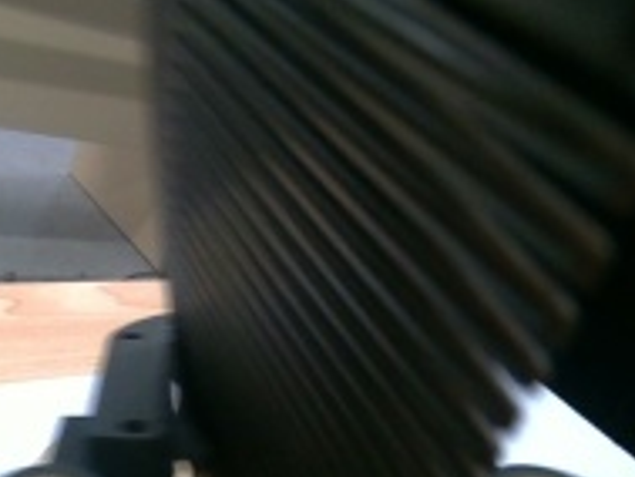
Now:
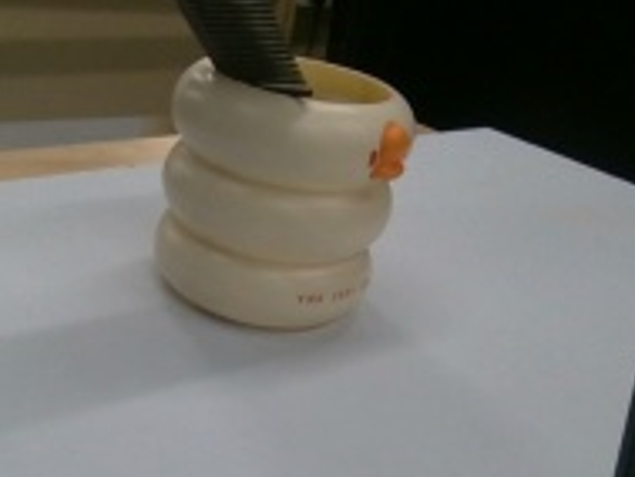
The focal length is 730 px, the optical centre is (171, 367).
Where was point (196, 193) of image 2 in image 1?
out of view
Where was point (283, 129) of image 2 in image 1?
out of view
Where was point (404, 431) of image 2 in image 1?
out of view
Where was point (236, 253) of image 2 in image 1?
out of view
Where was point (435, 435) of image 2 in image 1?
out of view
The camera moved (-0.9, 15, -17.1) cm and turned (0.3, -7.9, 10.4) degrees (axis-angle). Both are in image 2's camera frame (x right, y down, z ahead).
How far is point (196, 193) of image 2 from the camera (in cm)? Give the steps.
In image 1: out of view, so can't triangulate
Depth by eye ≈ 30.3 cm
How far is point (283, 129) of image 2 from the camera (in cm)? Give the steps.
In image 1: out of view, so can't triangulate
Depth by eye ≈ 27.3 cm
